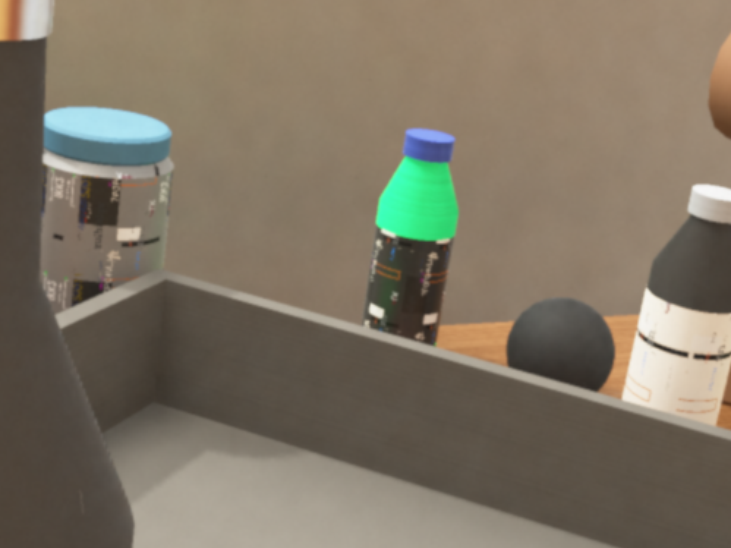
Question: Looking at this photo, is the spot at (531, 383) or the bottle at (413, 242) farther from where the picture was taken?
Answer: bottle at (413, 242)

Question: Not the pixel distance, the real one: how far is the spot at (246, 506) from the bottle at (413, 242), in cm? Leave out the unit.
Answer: 23.5

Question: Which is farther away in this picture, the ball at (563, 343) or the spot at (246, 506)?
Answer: ball at (563, 343)

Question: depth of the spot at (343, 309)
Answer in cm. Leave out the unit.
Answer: 119.5

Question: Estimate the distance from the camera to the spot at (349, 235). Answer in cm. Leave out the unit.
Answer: 117.2

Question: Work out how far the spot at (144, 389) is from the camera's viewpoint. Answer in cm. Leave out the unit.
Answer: 77.7

